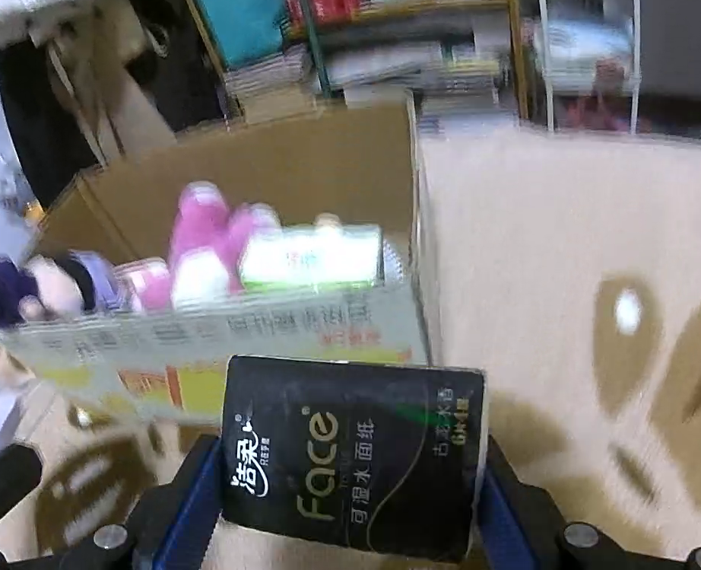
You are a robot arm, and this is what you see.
[request] Does the camera see the beige patterned rug near column 690, row 245 from a shorter distance than the black tissue pack near column 356, row 458?
[reply] no
[request] Does the camera see the spot at pixel column 74, row 165 from a shorter distance than the spot at pixel column 173, row 412?
[reply] no
[request] Does the camera see the spot at pixel column 613, row 479 from a shorter distance than the spot at pixel column 17, row 141?
[reply] yes
[request] Does the camera see the spot at pixel column 110, row 492 from a shorter distance than the spot at pixel column 55, row 58?
[reply] yes
[request] Measure how far the spot at pixel column 110, row 492 and the spot at pixel column 17, row 141 are from each other.
[reply] 101.3 cm
